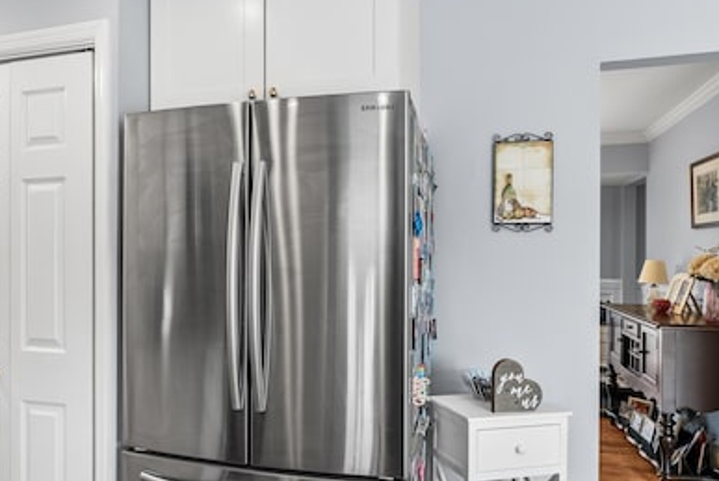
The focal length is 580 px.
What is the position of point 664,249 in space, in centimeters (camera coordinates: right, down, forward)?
(252, 8, 501)

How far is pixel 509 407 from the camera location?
206 cm

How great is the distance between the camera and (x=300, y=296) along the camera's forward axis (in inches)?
67.1

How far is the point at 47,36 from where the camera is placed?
6.48 feet

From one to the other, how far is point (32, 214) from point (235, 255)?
84 centimetres

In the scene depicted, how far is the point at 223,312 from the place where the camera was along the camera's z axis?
176 centimetres

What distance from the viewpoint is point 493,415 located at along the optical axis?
201cm

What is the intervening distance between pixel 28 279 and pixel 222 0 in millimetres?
1204

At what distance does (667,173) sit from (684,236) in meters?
0.72

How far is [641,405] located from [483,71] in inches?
115

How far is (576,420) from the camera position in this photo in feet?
7.80

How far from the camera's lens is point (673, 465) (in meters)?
3.52

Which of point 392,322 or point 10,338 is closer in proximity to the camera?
point 392,322

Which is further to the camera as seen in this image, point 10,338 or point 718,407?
point 718,407

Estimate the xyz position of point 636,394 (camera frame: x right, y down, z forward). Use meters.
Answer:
(2.13, 1.20, 4.62)

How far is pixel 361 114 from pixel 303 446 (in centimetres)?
99

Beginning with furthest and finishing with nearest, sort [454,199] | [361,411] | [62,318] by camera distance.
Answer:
[454,199] → [62,318] → [361,411]

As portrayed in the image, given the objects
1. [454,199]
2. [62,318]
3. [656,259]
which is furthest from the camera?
[656,259]

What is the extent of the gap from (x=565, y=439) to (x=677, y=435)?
2.02 m

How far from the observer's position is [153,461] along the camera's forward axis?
5.98 feet

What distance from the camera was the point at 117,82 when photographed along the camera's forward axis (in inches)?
76.3

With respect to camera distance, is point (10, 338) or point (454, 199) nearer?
point (10, 338)

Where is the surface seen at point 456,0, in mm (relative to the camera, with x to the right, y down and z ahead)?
(401, -1012, 2518)
